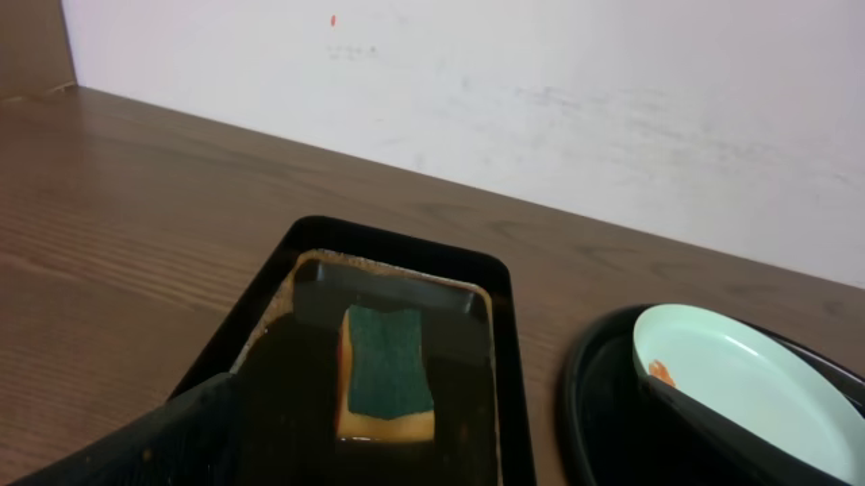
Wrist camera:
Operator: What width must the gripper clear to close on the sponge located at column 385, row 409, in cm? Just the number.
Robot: 5.3
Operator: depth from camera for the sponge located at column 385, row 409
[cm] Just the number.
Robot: 25.0
